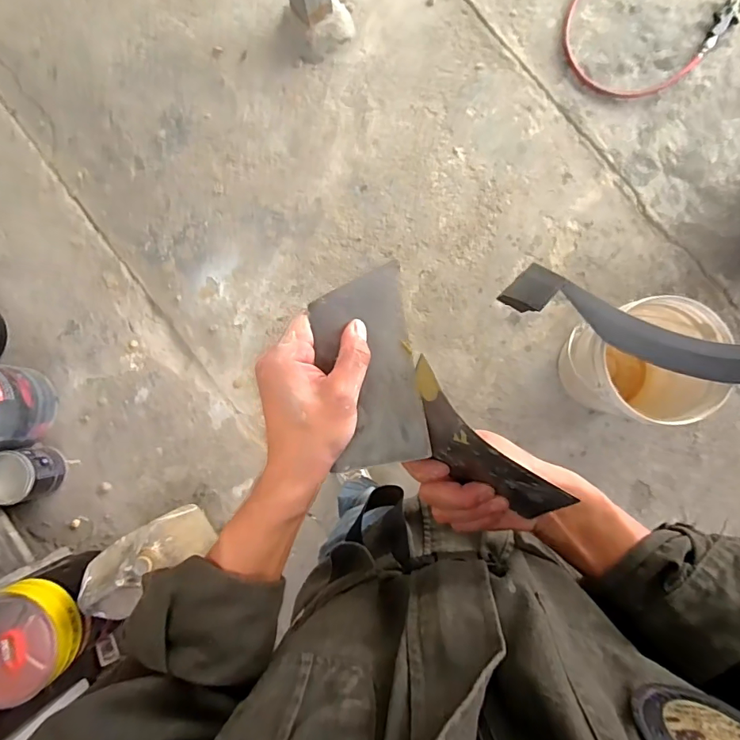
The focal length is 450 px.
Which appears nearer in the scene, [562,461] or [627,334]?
[627,334]

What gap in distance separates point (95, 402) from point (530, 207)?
1.557 metres

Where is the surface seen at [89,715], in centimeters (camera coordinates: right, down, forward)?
(-16.8, 20.8, 26.9)

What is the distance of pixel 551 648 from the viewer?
0.803ft

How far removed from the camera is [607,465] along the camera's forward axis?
1347mm

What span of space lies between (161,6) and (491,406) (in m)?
1.693

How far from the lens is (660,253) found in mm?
1333

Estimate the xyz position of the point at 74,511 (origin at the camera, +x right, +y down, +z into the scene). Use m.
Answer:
(-1.000, 0.479, 1.518)

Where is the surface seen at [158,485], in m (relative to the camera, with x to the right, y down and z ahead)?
(-0.693, 0.379, 1.472)

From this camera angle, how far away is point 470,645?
258mm

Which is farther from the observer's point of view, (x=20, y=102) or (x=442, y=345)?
(x=20, y=102)

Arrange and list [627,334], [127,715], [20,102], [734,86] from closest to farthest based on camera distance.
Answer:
[127,715] → [627,334] → [734,86] → [20,102]

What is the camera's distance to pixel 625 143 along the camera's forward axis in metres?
1.369

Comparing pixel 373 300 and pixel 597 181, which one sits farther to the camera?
pixel 597 181

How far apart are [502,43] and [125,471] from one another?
71.66 inches

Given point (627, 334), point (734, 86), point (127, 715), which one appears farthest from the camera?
point (734, 86)

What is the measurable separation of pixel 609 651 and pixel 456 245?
4.232ft

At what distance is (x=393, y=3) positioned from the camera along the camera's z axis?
1.444 metres

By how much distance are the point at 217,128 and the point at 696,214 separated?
1543 mm

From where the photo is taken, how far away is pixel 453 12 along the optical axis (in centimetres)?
139.9

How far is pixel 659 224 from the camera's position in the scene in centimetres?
133.2

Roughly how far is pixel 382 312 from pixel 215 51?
1650 millimetres

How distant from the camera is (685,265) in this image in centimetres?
135.5
